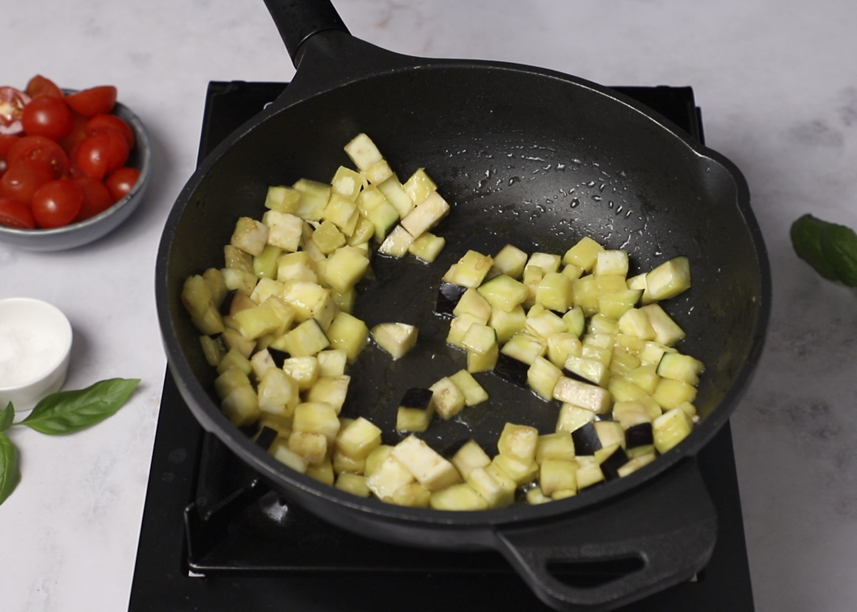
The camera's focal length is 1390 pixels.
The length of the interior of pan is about 26.3 centimetres.
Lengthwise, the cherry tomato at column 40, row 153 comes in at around 2.9 centimetres.
